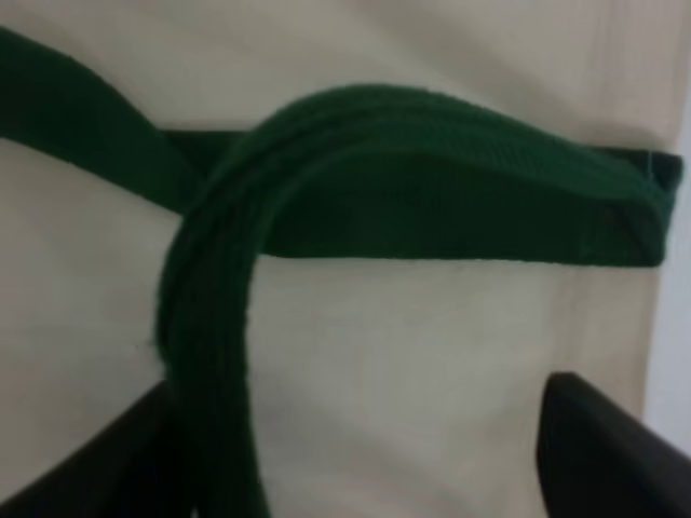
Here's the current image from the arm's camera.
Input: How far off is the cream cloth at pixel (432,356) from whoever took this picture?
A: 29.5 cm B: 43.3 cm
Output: A
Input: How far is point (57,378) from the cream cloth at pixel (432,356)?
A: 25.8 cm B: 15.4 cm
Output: B
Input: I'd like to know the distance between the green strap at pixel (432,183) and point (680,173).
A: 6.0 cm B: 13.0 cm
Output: B
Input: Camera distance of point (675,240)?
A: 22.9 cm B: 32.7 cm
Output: B
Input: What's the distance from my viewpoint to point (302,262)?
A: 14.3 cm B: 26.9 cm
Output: B
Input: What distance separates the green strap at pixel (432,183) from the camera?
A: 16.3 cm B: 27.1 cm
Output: B
